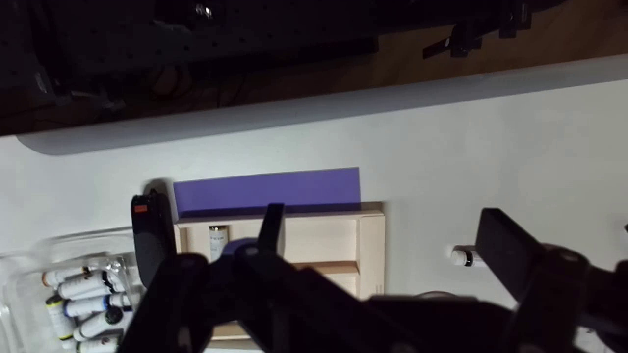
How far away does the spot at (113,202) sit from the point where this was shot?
about 50.3 centimetres

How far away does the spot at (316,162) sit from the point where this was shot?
about 50.3 centimetres

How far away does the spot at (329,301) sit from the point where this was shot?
about 8.6 centimetres

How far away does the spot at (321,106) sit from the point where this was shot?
about 49.5 centimetres

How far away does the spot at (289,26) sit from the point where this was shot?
about 41.4 centimetres

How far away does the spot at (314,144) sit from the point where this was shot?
about 49.8 centimetres

